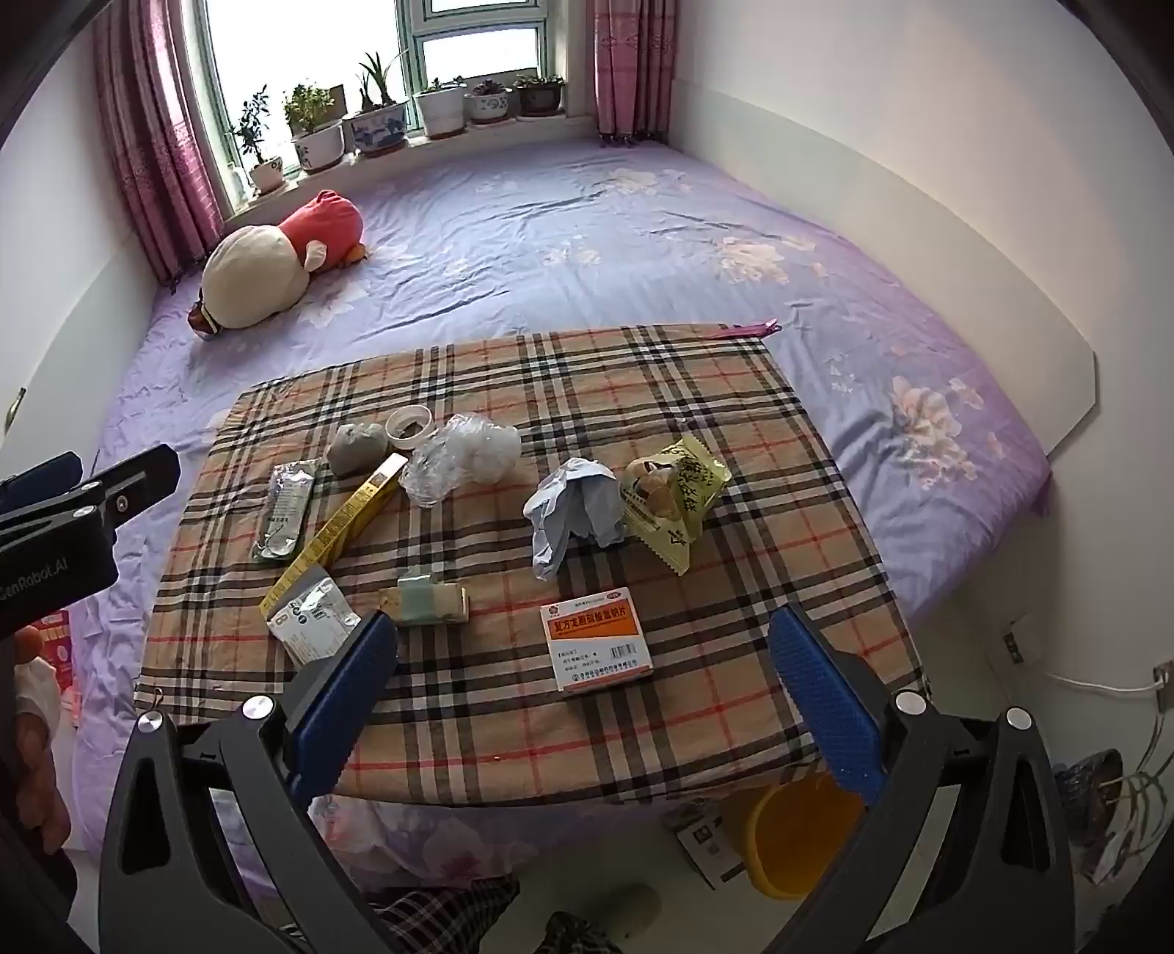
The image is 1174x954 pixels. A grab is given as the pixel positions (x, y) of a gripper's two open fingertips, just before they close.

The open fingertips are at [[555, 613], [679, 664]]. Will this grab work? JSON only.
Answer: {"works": false, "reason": "finger_hits_object"}

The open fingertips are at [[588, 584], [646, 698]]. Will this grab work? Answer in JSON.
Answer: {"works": true}

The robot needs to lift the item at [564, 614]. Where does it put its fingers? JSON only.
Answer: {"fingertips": [[531, 660], [657, 629]]}

